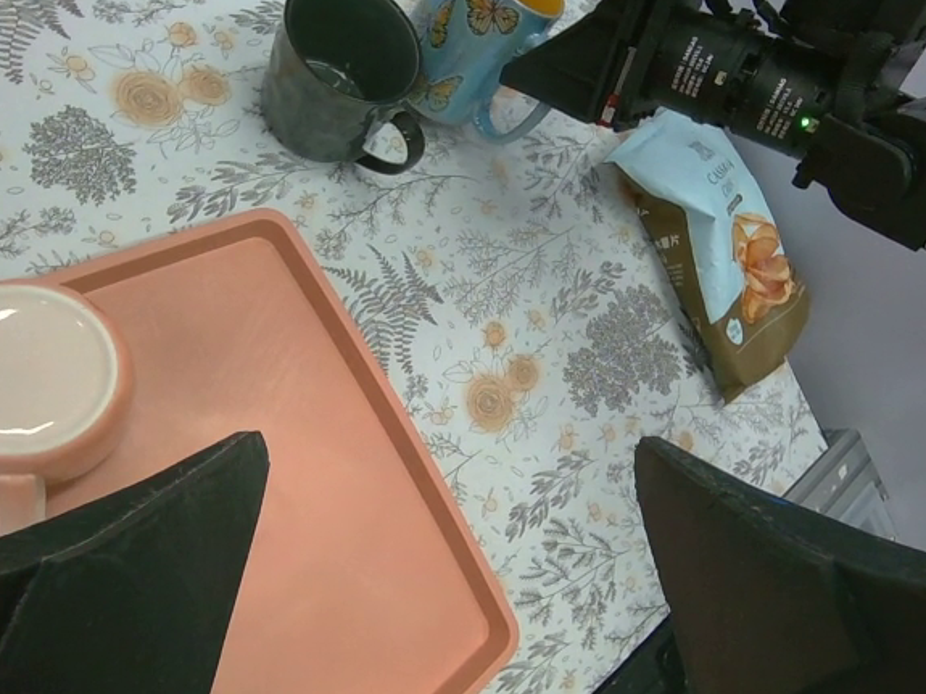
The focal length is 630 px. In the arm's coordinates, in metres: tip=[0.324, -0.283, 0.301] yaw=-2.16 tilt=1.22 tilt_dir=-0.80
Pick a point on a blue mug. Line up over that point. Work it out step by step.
Blue mug: pixel (475, 26)
Going straight down, the gripper lands at: (220, 515)
Gap right in the picture ≈ 0.105 m
Gap up in the picture ≈ 0.316 m
Picture right, in the arm's axes = (cos(yaw), sin(yaw)) = (cos(-2.16), sin(-2.16)) = (-0.556, -0.831)
Picture up, in the arm's axes = (-sin(yaw), cos(yaw)) = (0.831, -0.556)
Move = gap right * picture right + gap up * picture up = 0.105 * (-0.556, -0.831) + 0.316 * (0.831, -0.556) = (0.204, -0.263) m
Goal = tip + move = (0.324, -0.283) + (0.204, -0.263) = (0.528, -0.546) m
Distance to move = sqrt(0.204^2 + (-0.263)^2) = 0.333 m
Lined up before moving (within 0.02 m)? 0.333 >= 0.02, so no
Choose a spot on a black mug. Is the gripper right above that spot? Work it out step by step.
Black mug: pixel (343, 70)
Going straight down, the gripper lands at: (220, 515)
Gap right in the picture ≈ 0.045 m
Gap up in the picture ≈ 0.321 m
Picture right, in the arm's axes = (cos(yaw), sin(yaw)) = (cos(-2.16), sin(-2.16)) = (-0.556, -0.831)
Picture up, in the arm's axes = (-sin(yaw), cos(yaw)) = (0.831, -0.556)
Move = gap right * picture right + gap up * picture up = 0.045 * (-0.556, -0.831) + 0.321 * (0.831, -0.556) = (0.242, -0.216) m
Goal = tip + move = (0.324, -0.283) + (0.242, -0.216) = (0.566, -0.499) m
Distance to move = sqrt(0.242^2 + (-0.216)^2) = 0.324 m
Lined up (within 0.02 m)? 0.324 >= 0.02, so no
